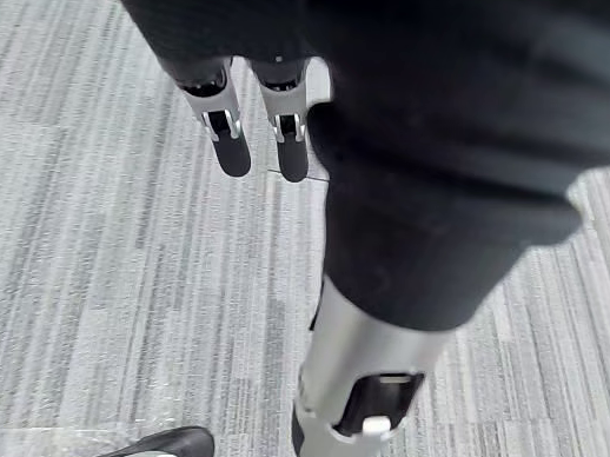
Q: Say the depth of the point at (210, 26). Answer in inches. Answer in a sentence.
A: In camera coordinates, the point at (210, 26) has a depth of 2.6 in.
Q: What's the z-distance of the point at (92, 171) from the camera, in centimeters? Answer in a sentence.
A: Looking through the camera, the point at (92, 171) is about 61.7 cm away.
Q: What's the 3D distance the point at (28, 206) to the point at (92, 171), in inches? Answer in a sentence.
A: The 3D distance between the point at (28, 206) and the point at (92, 171) comes to 3.9 in.
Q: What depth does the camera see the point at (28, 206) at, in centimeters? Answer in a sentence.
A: The estimated depth of the point at (28, 206) from the camera is 57.1 cm.
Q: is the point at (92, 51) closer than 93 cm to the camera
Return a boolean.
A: true
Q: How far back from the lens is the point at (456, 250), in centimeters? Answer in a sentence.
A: The distance between the lens and the point at (456, 250) is 5.9 cm.
